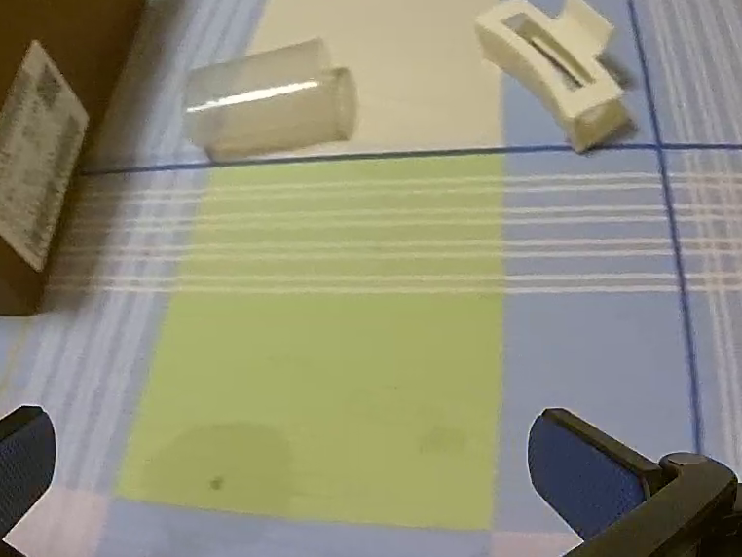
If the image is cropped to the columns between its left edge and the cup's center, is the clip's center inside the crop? no
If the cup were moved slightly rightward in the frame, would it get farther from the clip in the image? no
